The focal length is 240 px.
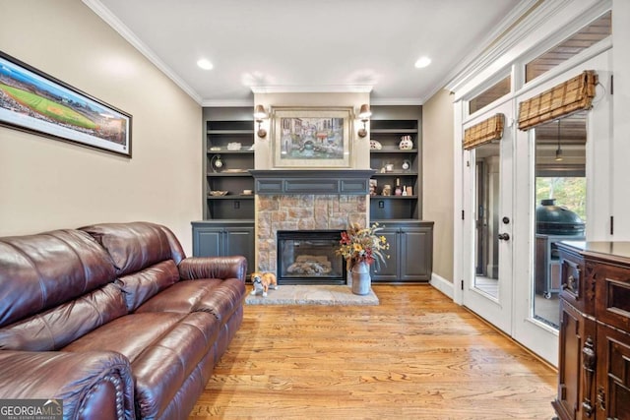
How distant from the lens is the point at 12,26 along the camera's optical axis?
1.51m

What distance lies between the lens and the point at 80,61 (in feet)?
6.36

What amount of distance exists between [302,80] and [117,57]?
2.03 m

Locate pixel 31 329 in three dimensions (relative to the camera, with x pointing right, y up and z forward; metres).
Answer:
(-1.34, -0.57, 1.16)

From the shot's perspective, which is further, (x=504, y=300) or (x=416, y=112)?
(x=416, y=112)

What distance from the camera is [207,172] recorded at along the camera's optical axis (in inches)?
161

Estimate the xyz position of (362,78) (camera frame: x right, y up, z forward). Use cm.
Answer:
(65, 179, 331)

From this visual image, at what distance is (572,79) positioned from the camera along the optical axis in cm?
166

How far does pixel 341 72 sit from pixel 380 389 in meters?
3.36

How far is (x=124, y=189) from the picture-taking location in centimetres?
242

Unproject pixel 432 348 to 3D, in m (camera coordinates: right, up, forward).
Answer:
(1.01, -1.19, 2.09)

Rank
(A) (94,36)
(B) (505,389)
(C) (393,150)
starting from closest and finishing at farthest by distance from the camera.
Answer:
(B) (505,389) < (A) (94,36) < (C) (393,150)

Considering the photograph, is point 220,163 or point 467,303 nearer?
point 467,303

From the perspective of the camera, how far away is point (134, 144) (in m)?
2.54

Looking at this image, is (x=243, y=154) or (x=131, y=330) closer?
(x=131, y=330)

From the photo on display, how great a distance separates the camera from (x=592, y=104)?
157cm

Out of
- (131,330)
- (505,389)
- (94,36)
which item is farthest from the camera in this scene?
(94,36)

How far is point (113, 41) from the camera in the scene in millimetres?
2252

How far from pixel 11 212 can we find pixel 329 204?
117 inches

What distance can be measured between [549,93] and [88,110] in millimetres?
3617

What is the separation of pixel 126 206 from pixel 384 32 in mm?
3081

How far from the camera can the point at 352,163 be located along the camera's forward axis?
3.60 meters

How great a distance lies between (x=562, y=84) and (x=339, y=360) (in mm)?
2631
